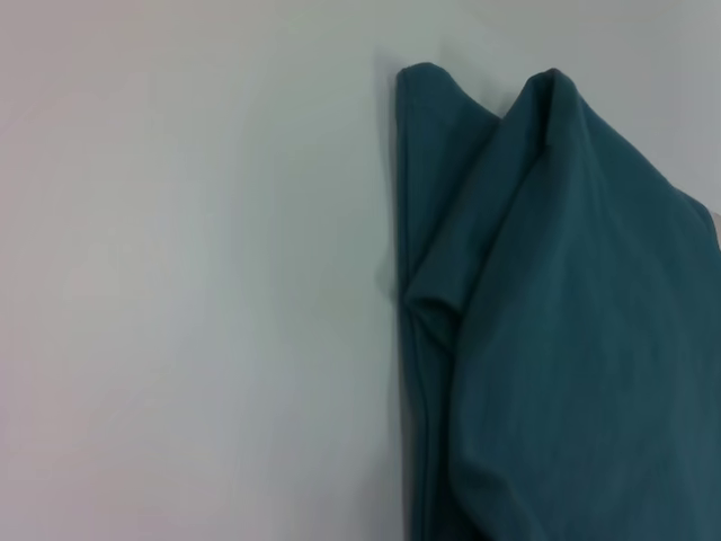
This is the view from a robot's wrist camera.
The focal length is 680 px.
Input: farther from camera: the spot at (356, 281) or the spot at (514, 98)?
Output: The spot at (514, 98).
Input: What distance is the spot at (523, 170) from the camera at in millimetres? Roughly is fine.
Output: Approximately 296 mm.
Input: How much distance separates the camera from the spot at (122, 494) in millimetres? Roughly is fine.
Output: Approximately 168 mm.
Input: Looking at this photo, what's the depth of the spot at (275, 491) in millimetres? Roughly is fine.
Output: Approximately 192 mm.
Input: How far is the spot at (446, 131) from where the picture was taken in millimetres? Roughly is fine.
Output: Approximately 293 mm.
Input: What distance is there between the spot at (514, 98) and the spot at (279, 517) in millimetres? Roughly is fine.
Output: Approximately 243 mm.
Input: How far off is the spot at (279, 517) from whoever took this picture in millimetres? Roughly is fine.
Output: Approximately 190 mm.
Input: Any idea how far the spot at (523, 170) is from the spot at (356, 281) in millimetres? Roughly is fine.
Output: Approximately 104 mm.
